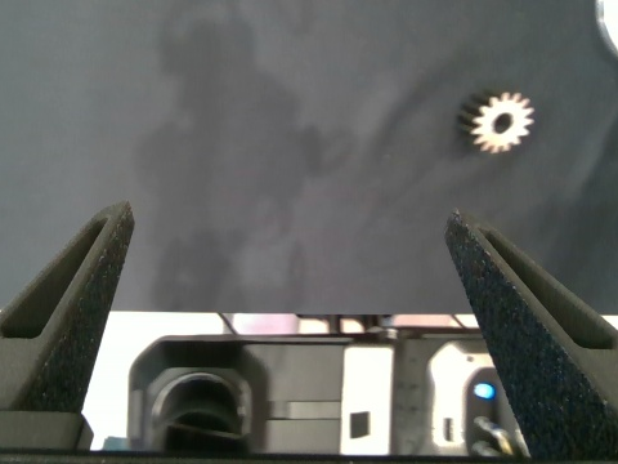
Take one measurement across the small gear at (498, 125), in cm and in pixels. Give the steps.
Physical span ≈ 4.1 cm
Opposite edges: (494, 95), (503, 151)
Span in pixels = sqrt((503 - 494)^2 + (151 - 95)^2) = 57 px
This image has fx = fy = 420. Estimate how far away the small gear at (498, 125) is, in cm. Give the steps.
Distance from the camera = focal length * physical span / span in pixels = 420 * 4.1 / 57 = 30.2 cm
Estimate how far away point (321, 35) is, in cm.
28.0
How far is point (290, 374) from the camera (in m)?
0.45
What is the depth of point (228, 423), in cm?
37.4
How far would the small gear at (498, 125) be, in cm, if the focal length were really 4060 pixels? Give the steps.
Distance from the camera = focal length * physical span / span in pixels = 4060 * 4.1 / 57 = 292.0 cm
